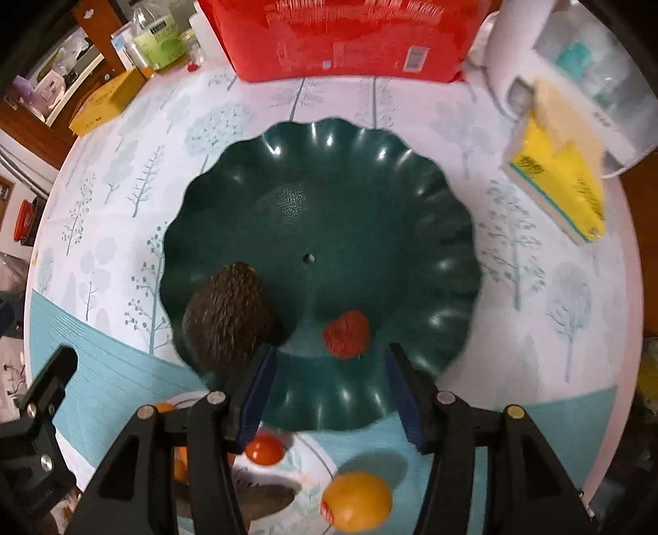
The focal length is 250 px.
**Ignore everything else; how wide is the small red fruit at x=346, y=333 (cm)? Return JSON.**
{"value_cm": 3.0}

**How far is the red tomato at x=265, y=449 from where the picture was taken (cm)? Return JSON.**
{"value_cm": 15.0}

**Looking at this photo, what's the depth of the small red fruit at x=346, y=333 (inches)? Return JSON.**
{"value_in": 5.9}

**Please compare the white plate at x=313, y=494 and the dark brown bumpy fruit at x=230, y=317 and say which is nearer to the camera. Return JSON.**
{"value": "dark brown bumpy fruit"}

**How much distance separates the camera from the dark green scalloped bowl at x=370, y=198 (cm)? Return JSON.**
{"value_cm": 19.1}

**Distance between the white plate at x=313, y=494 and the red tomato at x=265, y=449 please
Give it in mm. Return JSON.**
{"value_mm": 71}

